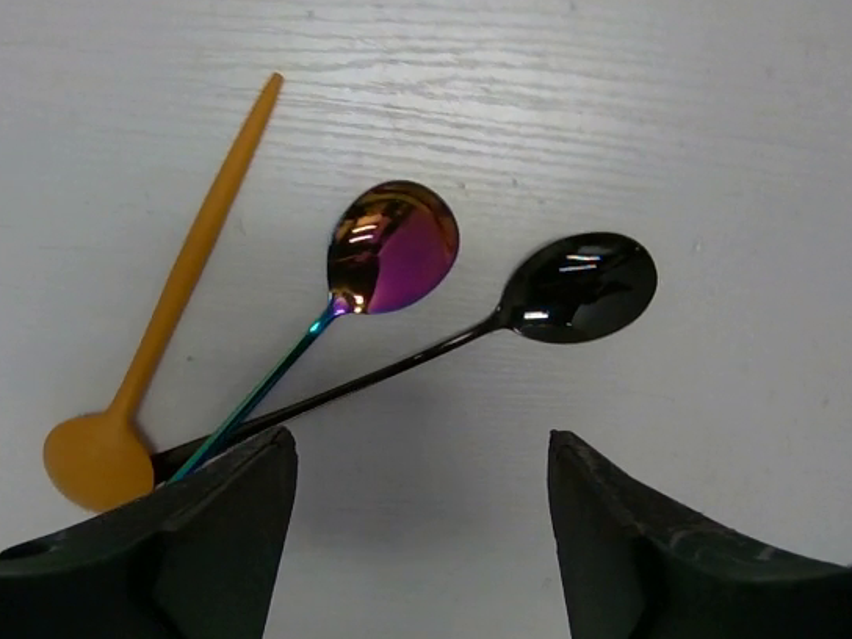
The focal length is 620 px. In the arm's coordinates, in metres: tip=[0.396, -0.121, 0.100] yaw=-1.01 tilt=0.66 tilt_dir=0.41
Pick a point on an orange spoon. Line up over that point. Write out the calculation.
Orange spoon: at (96, 454)
Where the gripper would land: (402, 365)
Offset right in the image ≈ -0.112 m
Offset up in the image ≈ -0.029 m
Image right, in the arm's axes = (cos(yaw), sin(yaw)) = (cos(-1.01), sin(-1.01)) = (0.532, -0.847)
Image up, in the arm's axes = (-sin(yaw), cos(yaw)) = (0.847, 0.532)
Move = offset right × image right + offset up × image up = -0.112 × (0.532, -0.847) + (-0.029) × (0.847, 0.532) = (-0.084, 0.079) m
Target = tip + move = (0.396, -0.121) + (-0.084, 0.079) = (0.312, -0.042) m
Length of the move = √((-0.084)² + 0.079²) = 0.115 m
Lined up to begin with (within 0.02 m)? 0.115 ≥ 0.02, so no
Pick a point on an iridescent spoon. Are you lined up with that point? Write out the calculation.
Iridescent spoon: at (395, 243)
Where the gripper would land: (402, 365)
Offset right in the image ≈ -0.003 m
Offset up in the image ≈ 0.046 m
Image right, in the arm's axes = (cos(yaw), sin(yaw)) = (cos(-1.01), sin(-1.01)) = (0.532, -0.847)
Image up, in the arm's axes = (-sin(yaw), cos(yaw)) = (0.847, 0.532)
Move = offset right × image right + offset up × image up = -0.003 × (0.532, -0.847) + 0.046 × (0.847, 0.532) = (0.037, 0.027) m
Target = tip + move = (0.396, -0.121) + (0.037, 0.027) = (0.433, -0.094) m
Length of the move = √(0.037² + 0.027²) = 0.046 m
Lined up (within 0.02 m)? 0.046 ≥ 0.02, so no
